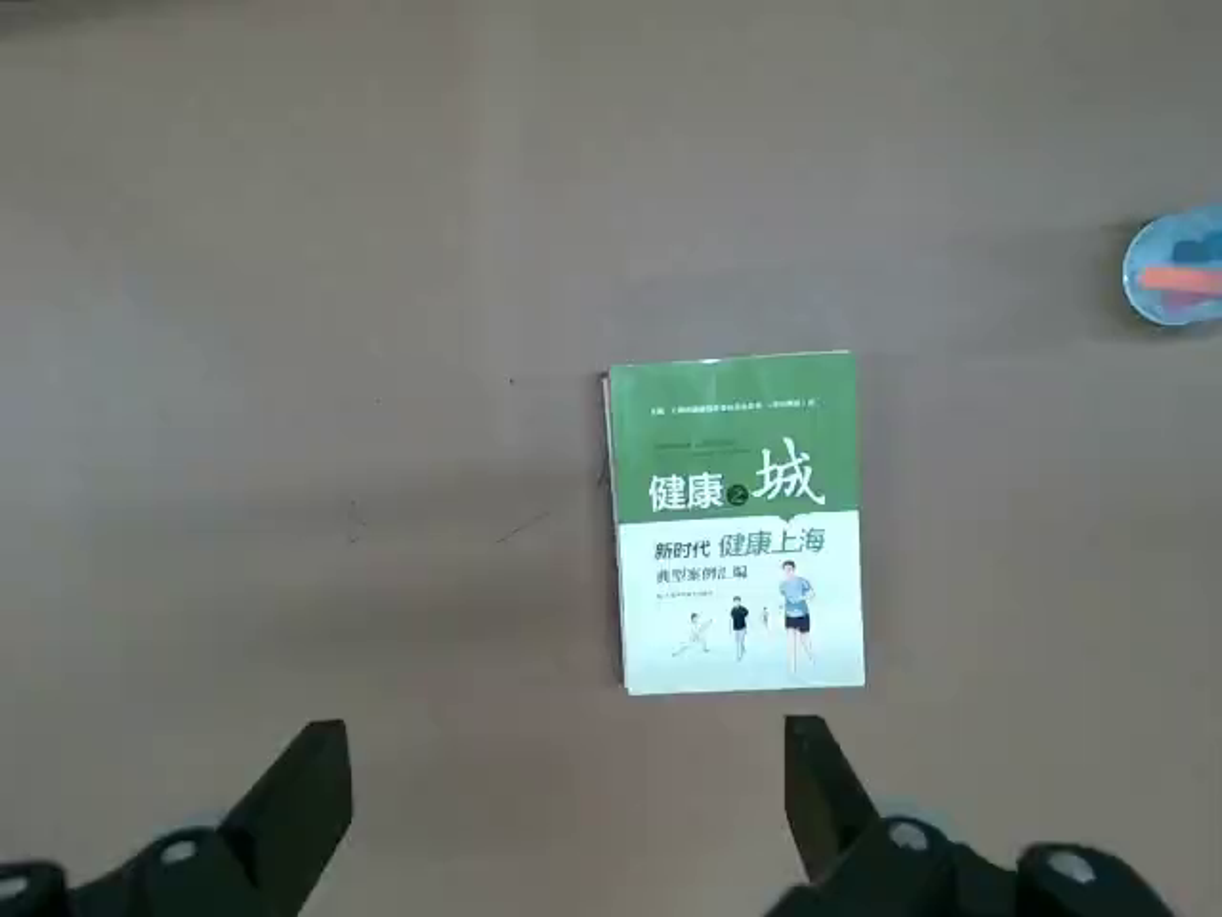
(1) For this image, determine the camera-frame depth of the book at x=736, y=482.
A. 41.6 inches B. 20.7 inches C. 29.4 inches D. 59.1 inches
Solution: B.
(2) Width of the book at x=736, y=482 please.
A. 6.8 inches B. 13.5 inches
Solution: A.
